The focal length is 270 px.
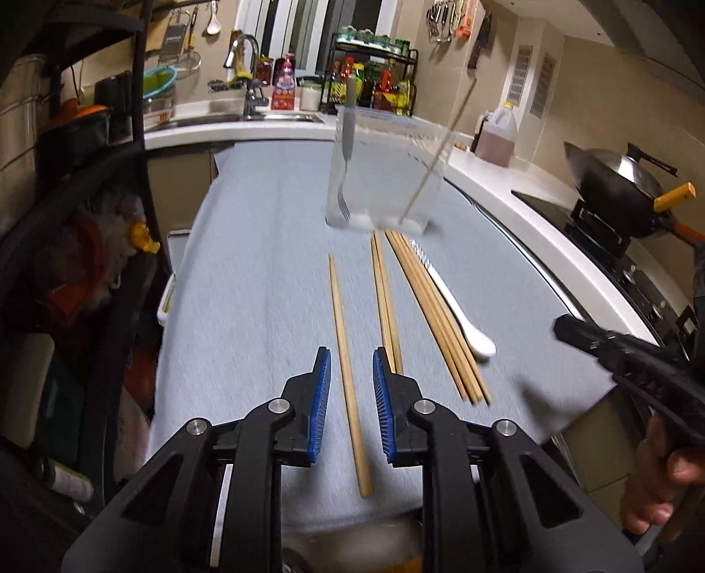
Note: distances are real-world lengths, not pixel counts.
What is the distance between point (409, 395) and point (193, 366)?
0.160 m

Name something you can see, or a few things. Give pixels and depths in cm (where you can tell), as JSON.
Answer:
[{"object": "grey cloth", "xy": [265, 265], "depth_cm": 26.5}, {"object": "window", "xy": [309, 26]}]

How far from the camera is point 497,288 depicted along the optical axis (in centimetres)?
30.3

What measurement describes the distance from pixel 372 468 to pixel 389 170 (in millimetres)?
304

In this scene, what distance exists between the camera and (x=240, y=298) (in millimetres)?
225

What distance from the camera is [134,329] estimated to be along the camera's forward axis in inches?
20.81

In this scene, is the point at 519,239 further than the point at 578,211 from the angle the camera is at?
No

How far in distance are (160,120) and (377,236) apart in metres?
1.134

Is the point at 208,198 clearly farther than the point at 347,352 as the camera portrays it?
Yes

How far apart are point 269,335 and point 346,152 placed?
0.707ft

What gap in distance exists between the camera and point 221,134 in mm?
600

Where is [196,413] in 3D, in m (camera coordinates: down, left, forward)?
(0.083, 0.102, 0.141)

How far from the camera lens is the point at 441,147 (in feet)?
0.952

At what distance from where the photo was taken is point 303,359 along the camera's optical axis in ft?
0.629

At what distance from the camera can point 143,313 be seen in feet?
1.937

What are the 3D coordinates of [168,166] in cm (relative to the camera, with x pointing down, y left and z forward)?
(-35.7, 54.8, 60.8)

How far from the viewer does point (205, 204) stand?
36.1 centimetres

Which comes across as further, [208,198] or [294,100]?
[294,100]
